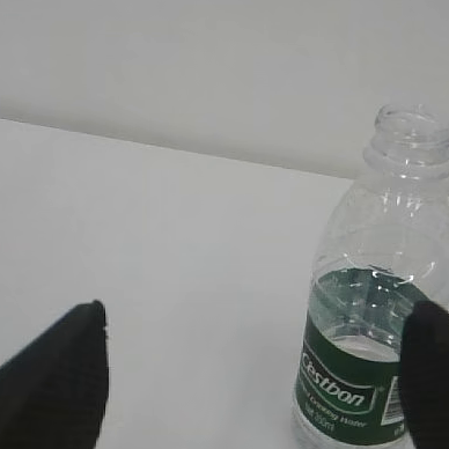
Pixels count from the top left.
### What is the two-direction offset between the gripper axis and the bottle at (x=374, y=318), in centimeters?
right 4.9 centimeters / down 6.0 centimeters

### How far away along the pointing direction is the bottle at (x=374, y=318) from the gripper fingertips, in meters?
about 0.082 meters

